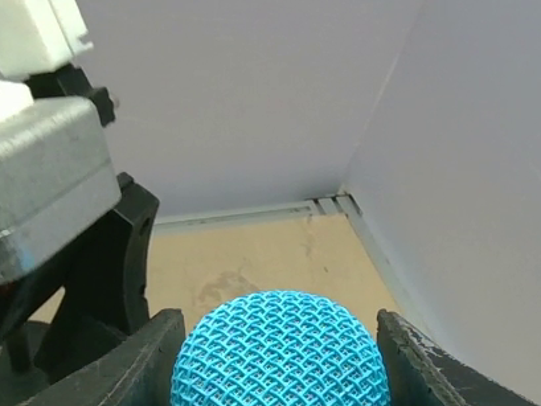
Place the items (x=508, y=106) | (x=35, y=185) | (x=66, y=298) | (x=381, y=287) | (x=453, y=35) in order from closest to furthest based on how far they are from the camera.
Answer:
(x=35, y=185), (x=66, y=298), (x=508, y=106), (x=453, y=35), (x=381, y=287)

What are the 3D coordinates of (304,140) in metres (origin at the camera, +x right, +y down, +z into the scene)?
(0.046, -0.081, 0.769)

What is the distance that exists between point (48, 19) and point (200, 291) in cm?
53.8

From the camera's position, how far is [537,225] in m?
0.543

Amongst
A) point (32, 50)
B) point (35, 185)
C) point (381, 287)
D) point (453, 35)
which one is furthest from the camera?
point (381, 287)

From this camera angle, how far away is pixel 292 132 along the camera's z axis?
0.752 m

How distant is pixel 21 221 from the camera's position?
0.105 meters

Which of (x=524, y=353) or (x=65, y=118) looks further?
(x=524, y=353)

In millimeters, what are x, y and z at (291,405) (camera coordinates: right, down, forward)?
(4, 36, 99)

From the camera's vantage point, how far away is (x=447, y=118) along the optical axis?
0.646 meters

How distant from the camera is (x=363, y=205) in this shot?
0.819m

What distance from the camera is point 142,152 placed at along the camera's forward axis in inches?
27.07

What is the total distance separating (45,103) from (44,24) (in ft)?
0.064

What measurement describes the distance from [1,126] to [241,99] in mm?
584

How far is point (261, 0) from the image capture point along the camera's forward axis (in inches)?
23.73

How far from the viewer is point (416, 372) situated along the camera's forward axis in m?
0.096

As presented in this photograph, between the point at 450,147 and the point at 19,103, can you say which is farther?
the point at 450,147

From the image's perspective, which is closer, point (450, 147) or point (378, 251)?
point (450, 147)

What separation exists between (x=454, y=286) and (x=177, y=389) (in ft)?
1.961

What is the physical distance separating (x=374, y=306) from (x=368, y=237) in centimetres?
12.2

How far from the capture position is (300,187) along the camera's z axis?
32.70 inches

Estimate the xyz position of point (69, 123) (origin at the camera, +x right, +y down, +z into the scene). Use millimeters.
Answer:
(-40, -16, 118)

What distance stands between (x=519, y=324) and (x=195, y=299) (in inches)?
13.68
